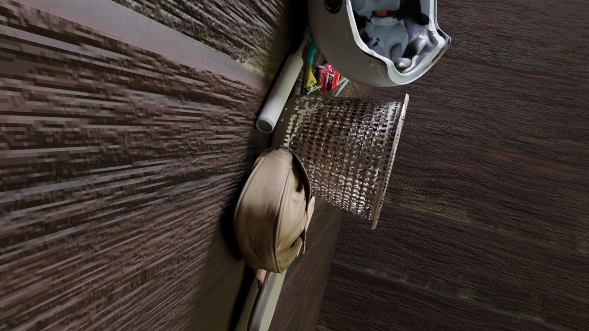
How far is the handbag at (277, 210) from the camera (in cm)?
61.5
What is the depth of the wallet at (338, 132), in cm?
104.0
